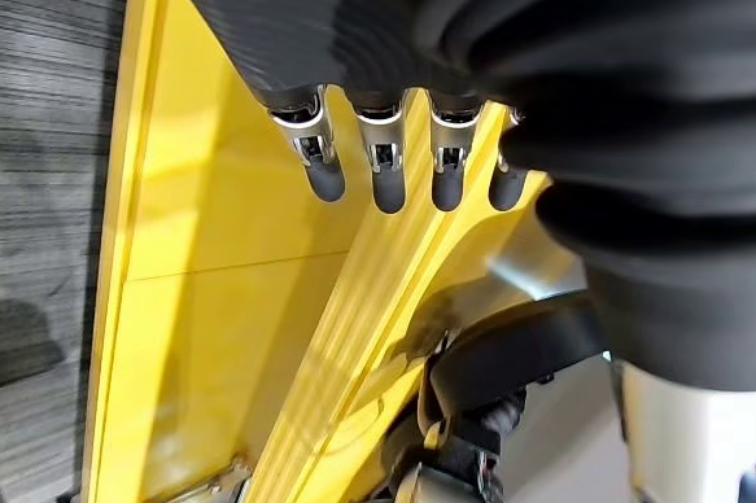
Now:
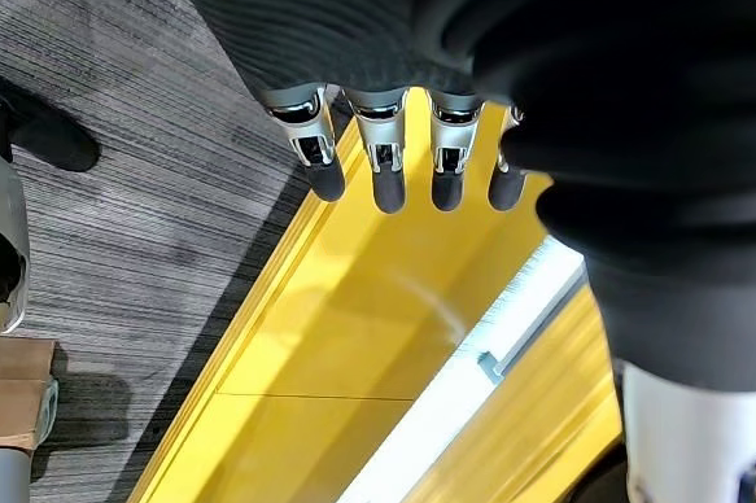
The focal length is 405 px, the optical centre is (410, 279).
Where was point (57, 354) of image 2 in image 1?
out of view
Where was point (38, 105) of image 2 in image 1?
out of view
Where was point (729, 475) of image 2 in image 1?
on the gripper
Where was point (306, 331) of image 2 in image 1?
[202, 192]
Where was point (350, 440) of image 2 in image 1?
[304, 302]
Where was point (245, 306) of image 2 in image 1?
[111, 176]
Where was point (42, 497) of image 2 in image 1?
[2, 436]
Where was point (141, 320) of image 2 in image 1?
[9, 230]
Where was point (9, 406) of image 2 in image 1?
out of view
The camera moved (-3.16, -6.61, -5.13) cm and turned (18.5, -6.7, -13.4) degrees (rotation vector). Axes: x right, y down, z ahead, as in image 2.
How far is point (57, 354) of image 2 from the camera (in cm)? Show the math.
Match in image 1: out of view, so can't triangulate
Depth ≈ 67.3 cm
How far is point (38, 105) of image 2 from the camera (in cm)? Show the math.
Match in image 1: out of view, so can't triangulate
Depth ≈ 49.4 cm
